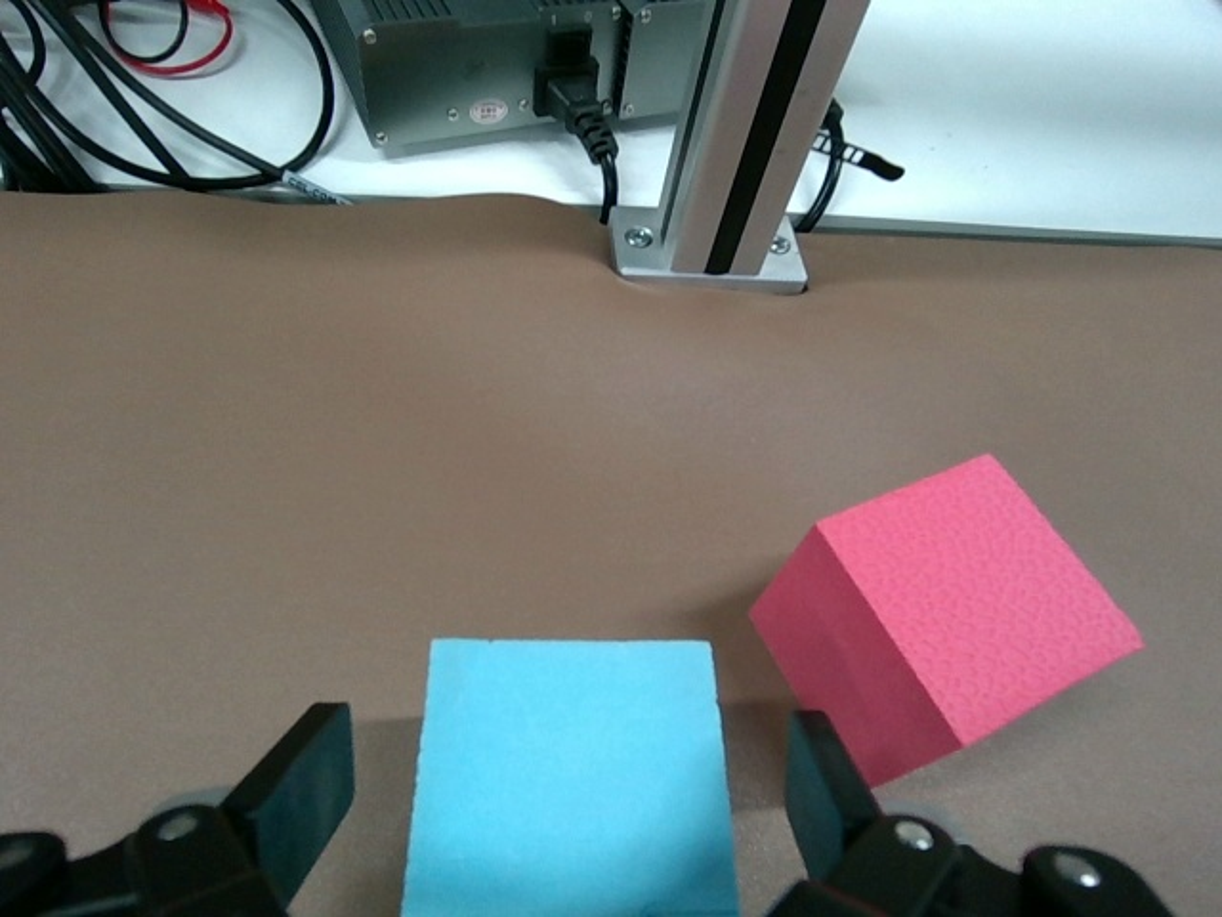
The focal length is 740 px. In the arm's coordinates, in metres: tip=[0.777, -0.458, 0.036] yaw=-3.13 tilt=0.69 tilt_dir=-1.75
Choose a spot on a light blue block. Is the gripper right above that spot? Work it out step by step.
Light blue block: at (575, 801)
Where the gripper would land: (570, 746)
Error right in the picture ≈ 0.000 m
Error up in the picture ≈ -0.014 m
Picture right, in the arm's axes = (cos(yaw), sin(yaw)) = (cos(-3.13), sin(-3.13)) = (-1.000, -0.012)
Picture up, in the arm's axes = (-sin(yaw), cos(yaw)) = (0.012, -1.000)
Move = error right × picture right + error up × picture up = 0.000 × (-1.000, -0.012) + (-0.014) × (0.012, -1.000) = (0.000, 0.014) m
Target = tip + move = (0.777, -0.458) + (0.000, 0.014) = (0.777, -0.444) m
Length of the move = √(0.000² + 0.014²) = 0.014 m
Lined up (within 0.02 m)? 0.014 < 0.02, so yes
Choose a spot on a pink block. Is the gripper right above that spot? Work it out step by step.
Pink block: at (930, 612)
Where the gripper would land: (570, 746)
Error right in the picture ≈ 0.083 m
Error up in the picture ≈ 0.028 m
Picture right, in the arm's axes = (cos(yaw), sin(yaw)) = (cos(-3.13), sin(-3.13)) = (-1.000, -0.012)
Picture up, in the arm's axes = (-sin(yaw), cos(yaw)) = (0.012, -1.000)
Move = error right × picture right + error up × picture up = 0.083 × (-1.000, -0.012) + 0.028 × (0.012, -1.000) = (-0.083, -0.029) m
Target = tip + move = (0.777, -0.458) + (-0.083, -0.029) = (0.694, -0.487) m
Length of the move = √((-0.083)² + (-0.029)²) = 0.088 m
Lined up (within 0.02 m)? 0.088 ≥ 0.02, so no
